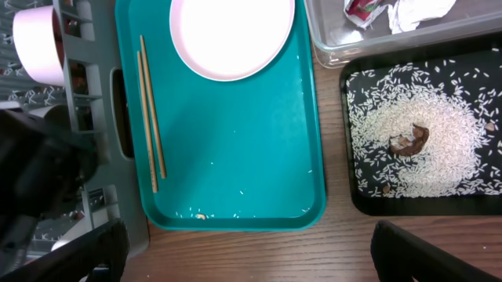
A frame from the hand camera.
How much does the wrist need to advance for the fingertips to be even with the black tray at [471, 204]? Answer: 0.167 meters
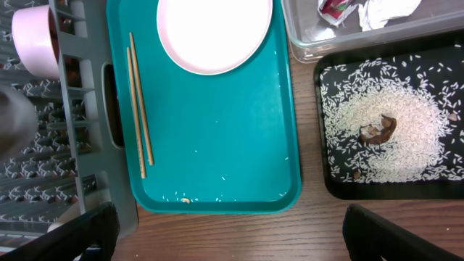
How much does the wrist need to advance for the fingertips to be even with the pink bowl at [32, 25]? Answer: 0.288 meters
